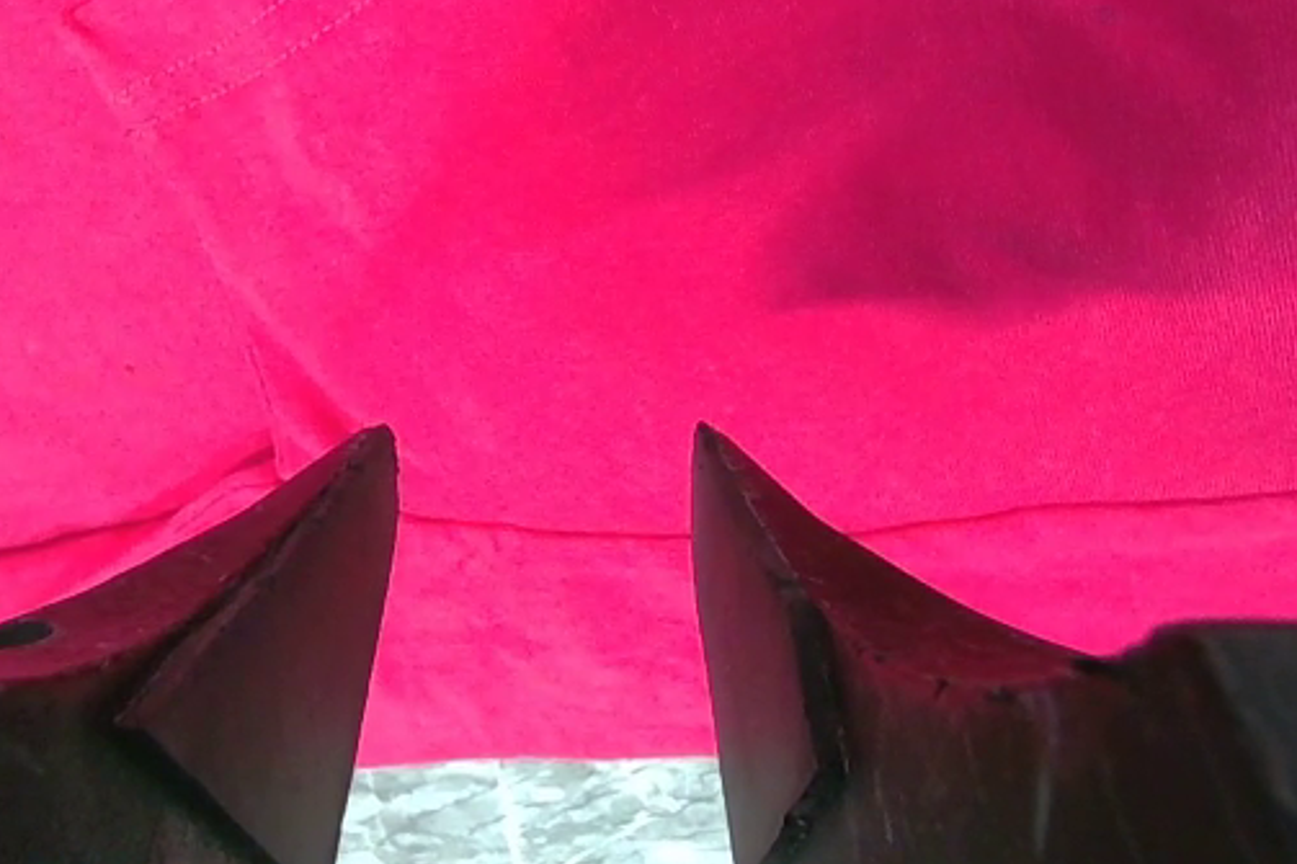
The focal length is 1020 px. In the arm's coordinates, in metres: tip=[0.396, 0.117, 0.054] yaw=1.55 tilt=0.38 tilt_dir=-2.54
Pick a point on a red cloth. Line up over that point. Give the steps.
Red cloth: at (877, 96)
Going straight down, the gripper lands at: (593, 328)
Gap right in the image ≈ 0.042 m
Gap up in the image ≈ 0.045 m
Image right, in the arm's axes = (cos(yaw), sin(yaw)) = (cos(1.55), sin(1.55)) = (0.021, 1.000)
Image up, in the arm's axes = (-sin(yaw), cos(yaw)) = (-1.000, 0.021)
Move = gap right · image right + gap up · image up = 0.042 · (0.021, 1.000) + 0.045 · (-1.000, 0.021) = (-0.044, 0.043) m
Target = tip + move = (0.396, 0.117) + (-0.044, 0.043) = (0.352, 0.160) m
Distance to move = √((-0.044)² + 0.043²) = 0.062 m
Lined up before the move (within 0.02 m)? 0.062 ≥ 0.02, so no
